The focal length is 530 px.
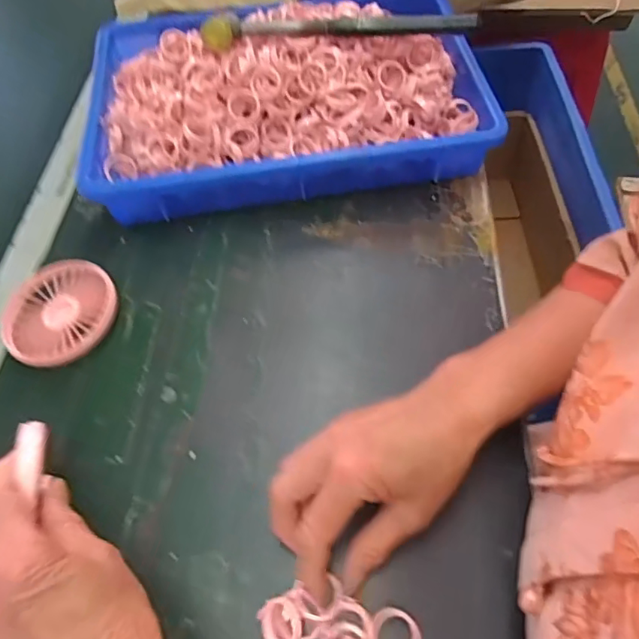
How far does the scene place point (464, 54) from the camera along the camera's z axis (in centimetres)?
47.3

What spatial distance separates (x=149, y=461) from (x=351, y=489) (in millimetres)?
157

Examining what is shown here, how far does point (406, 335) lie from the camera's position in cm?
42.0

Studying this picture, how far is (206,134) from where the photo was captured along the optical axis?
444 mm

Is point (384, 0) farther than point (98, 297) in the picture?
Yes

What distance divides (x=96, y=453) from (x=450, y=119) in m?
0.412

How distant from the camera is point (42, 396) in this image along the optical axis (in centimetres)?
41.7

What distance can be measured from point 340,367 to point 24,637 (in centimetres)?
23.5

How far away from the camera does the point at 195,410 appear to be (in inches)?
15.73

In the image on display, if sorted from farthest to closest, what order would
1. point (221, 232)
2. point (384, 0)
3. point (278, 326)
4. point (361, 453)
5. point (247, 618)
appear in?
point (384, 0) > point (221, 232) > point (278, 326) > point (247, 618) > point (361, 453)

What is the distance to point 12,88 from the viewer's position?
1.489 meters

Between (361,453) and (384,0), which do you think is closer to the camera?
(361,453)

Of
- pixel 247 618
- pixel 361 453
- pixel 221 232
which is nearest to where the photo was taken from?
pixel 361 453

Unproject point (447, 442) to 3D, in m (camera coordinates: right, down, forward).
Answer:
(0.075, 0.070, 0.316)

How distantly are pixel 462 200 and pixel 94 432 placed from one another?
14.08 inches

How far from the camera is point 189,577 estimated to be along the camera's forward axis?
0.352m

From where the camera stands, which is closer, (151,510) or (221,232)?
(151,510)

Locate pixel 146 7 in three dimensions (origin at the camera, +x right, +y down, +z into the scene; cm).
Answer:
(-18.5, -33.4, 54.0)

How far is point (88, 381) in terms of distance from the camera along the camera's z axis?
41.7 centimetres

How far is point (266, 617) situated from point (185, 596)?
0.055 m

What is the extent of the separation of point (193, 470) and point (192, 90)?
1.008 ft

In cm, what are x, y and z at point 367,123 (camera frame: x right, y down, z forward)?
(4.2, -17.0, 44.1)

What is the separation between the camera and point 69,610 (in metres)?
0.258
